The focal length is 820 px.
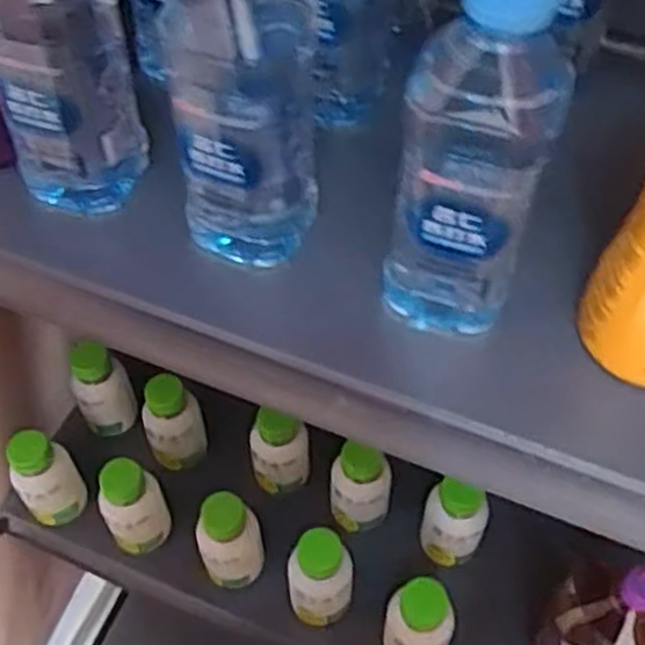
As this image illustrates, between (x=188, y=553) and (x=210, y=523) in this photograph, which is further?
(x=188, y=553)

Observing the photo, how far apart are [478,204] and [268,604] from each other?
634 mm

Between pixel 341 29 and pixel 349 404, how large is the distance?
19.8cm

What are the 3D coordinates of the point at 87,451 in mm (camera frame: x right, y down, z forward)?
(-266, 147, 930)

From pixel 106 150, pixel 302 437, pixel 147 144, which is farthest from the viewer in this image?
pixel 302 437

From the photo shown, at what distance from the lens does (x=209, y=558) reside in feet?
2.509

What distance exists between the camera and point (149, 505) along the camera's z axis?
2.588 ft

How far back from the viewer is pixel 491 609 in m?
0.845

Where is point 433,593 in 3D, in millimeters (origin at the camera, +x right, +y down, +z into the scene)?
(94, 230, 700)

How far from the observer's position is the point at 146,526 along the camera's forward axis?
80.4 cm

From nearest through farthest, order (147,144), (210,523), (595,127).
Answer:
1. (147,144)
2. (595,127)
3. (210,523)

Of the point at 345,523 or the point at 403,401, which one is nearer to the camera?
the point at 403,401

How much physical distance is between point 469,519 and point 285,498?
0.214 m

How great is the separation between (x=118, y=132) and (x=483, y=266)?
192mm

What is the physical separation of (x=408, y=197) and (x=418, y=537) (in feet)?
1.833

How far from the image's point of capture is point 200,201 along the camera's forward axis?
15.71 inches

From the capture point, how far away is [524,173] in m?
0.306

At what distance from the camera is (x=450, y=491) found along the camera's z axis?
75.5 centimetres

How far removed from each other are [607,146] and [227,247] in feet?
0.945

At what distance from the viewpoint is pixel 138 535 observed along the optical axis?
80.5 cm

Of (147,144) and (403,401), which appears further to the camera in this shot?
(147,144)

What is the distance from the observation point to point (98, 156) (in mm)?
405

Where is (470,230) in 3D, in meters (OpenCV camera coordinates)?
(0.060, -0.037, 0.332)
